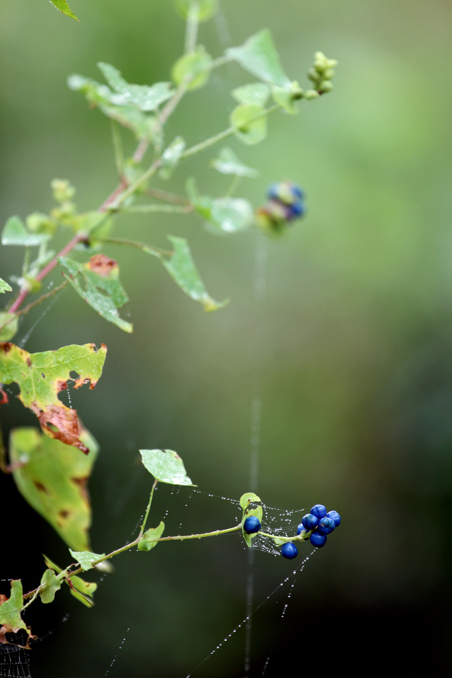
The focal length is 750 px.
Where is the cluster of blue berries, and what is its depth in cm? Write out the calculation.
Location: (306, 527)
Opposite edges: (247, 533), (340, 524)
Apparent span = √((340 - 247)² + (533 - 524)²) = 93 px
Physical span ≈ 3.6 cm
Depth = focal length · physical span / apparent span = 750 · 3.6 / 93 = 29.0 cm
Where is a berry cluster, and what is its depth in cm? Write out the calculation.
Location: (281, 206)
Opposite edges: (263, 228), (298, 186)
Apparent span = √((298 - 263)² + (228 - 186)²) = 55 px
Physical span ≈ 1.7 cm
Depth = focal length · physical span / apparent span = 750 · 1.7 / 55 = 23.2 cm
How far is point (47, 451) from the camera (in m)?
0.321
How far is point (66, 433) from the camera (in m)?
0.266
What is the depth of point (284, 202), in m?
0.237
